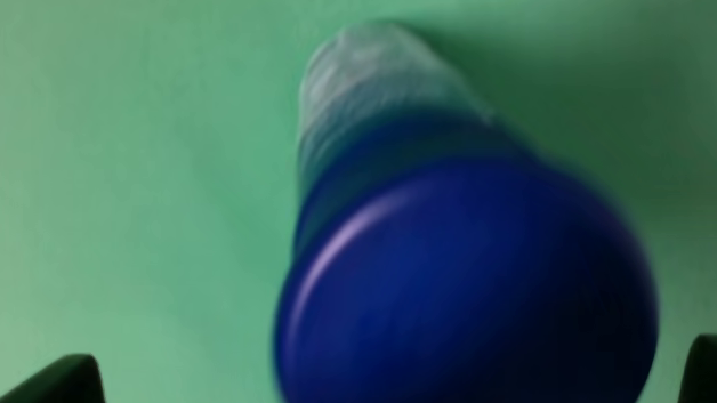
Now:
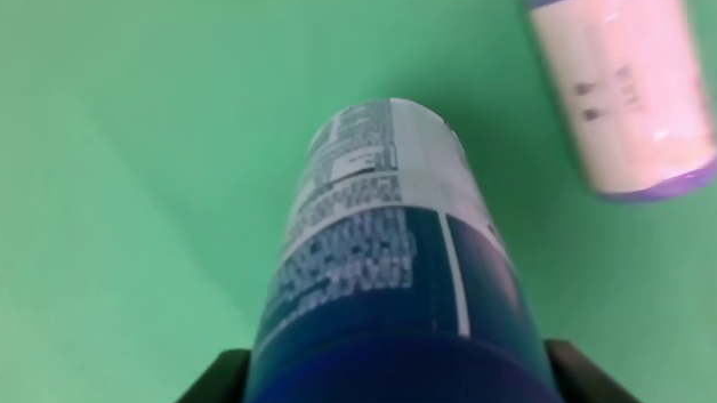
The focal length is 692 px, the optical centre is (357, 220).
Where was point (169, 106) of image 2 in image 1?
[537, 1]
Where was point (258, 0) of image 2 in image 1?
out of view
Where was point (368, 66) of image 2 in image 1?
out of view
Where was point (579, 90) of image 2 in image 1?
out of view
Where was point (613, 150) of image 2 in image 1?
out of view
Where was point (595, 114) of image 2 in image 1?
out of view
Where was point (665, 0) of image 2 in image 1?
out of view
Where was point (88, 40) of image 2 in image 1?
out of view
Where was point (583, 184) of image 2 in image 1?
out of view
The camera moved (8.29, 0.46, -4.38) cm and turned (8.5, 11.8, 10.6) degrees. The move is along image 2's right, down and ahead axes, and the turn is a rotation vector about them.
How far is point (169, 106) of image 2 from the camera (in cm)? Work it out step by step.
Same point in image 1: (537, 1)
Lens distortion: small
With the camera's turn undone = (537, 1) rotated by (-8.5, -11.8, -10.6) degrees = (356, 99)
Disparity in x = 356 - 169 = 187 px
Pixels from centre = 356 - 357 = -1 px
Depth = (focal length × move right - pixels from centre × move ahead) / disparity = (692 × 8.29 - (-1) × (-4.38)) / 187 = (5736.68 - 4.38) / 187 = 5732.3 / 187 = 30.7 cm
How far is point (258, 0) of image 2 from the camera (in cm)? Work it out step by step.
Same point in image 1: out of view, so can't triangulate
Depth by eye ≈ 31.5 cm
